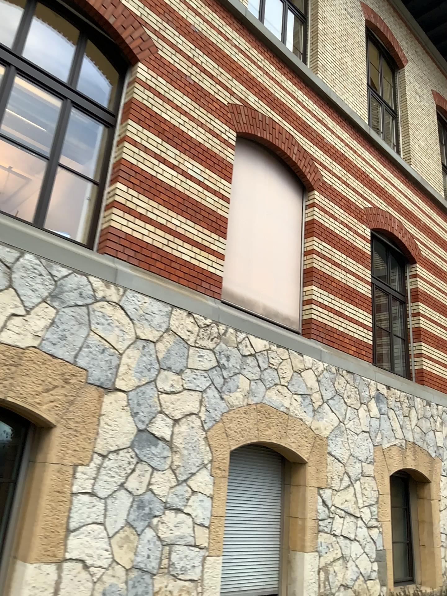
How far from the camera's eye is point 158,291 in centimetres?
491

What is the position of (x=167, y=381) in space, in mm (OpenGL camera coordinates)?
(-526, -861, -4730)

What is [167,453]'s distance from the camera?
4555 millimetres

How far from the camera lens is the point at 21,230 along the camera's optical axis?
13.5 ft

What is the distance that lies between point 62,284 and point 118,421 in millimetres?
1270

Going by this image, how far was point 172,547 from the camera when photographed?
14.4ft

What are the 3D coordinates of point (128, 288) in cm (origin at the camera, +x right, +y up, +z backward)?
(-89, 3, -464)

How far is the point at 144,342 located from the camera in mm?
4641

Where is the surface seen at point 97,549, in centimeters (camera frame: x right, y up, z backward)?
(-98, -203, -389)

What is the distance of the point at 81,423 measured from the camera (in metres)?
4.03

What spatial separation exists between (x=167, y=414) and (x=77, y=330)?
1.19 m

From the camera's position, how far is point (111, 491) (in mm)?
4098

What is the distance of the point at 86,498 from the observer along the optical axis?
3.93m

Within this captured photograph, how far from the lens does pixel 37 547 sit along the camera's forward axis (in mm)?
3600
